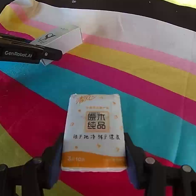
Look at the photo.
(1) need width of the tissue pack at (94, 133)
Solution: Looks like 5.0 cm.
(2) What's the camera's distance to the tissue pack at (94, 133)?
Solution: Approximately 10.5 cm.
